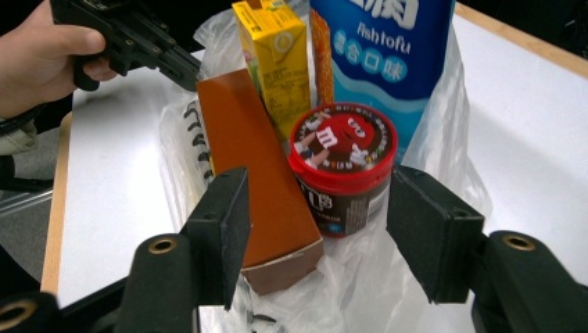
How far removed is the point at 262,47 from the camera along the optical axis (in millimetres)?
213

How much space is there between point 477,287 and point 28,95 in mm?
399

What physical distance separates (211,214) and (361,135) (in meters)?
0.126

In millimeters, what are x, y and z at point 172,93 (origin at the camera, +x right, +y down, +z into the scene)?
(-143, -87, 357)

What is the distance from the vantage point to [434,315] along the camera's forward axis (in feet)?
0.601

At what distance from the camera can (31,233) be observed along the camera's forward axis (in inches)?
42.28

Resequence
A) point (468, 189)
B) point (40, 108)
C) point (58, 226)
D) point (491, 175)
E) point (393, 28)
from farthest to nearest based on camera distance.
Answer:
point (40, 108) > point (58, 226) > point (491, 175) > point (468, 189) > point (393, 28)

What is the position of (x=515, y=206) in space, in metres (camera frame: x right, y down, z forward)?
(0.167, 0.030, 0.225)

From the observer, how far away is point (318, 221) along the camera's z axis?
0.205 meters

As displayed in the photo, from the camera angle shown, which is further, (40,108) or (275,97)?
(40,108)

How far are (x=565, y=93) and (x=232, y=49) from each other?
32.8 centimetres

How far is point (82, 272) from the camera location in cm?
22.4

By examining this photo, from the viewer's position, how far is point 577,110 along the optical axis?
279 millimetres

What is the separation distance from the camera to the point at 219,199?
0.080m

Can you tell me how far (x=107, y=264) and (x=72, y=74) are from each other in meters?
0.208

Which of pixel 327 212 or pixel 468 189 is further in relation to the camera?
pixel 468 189

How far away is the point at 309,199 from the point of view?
0.193 metres
